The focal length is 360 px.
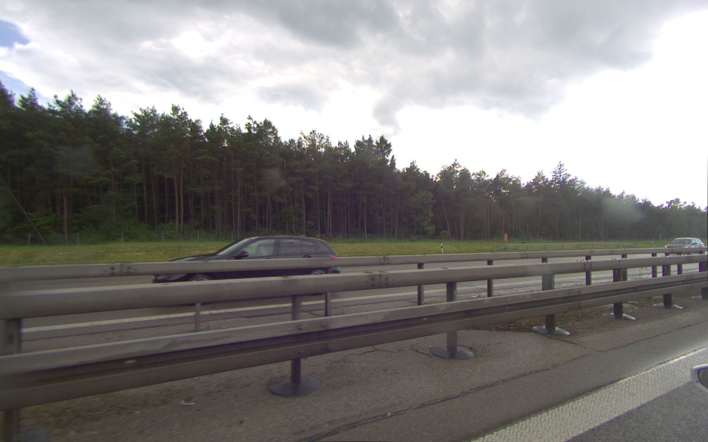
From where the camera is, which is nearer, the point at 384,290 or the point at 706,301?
the point at 384,290

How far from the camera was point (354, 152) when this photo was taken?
5891cm

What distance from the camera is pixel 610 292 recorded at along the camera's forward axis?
5.66 m

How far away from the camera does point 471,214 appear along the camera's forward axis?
67086 mm

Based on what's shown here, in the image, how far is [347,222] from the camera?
5619 cm

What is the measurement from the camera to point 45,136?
34.1 m

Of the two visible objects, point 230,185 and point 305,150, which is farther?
point 305,150

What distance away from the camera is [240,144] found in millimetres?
42577

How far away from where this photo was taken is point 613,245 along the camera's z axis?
10.8 meters

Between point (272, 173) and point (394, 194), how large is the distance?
67.3ft

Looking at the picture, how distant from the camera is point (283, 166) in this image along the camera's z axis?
49.1 metres

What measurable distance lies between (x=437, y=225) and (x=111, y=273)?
67345 millimetres

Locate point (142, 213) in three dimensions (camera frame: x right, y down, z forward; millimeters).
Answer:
(-26693, -1220, 45279)

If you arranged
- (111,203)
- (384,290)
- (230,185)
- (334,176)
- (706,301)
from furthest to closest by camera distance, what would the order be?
1. (334,176)
2. (230,185)
3. (111,203)
4. (706,301)
5. (384,290)

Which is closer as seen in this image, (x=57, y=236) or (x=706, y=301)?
(x=706, y=301)

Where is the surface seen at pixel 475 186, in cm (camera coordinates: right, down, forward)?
(2226, -668, 6799)

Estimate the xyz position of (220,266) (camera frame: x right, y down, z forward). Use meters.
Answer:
(-1.95, 0.59, 5.18)

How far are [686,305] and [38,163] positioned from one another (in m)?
50.4

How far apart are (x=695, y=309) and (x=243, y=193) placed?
4821 cm

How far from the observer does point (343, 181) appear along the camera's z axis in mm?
49462

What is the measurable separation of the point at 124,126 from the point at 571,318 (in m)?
48.3

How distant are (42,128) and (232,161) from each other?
699 inches

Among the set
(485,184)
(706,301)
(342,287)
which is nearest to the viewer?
(342,287)
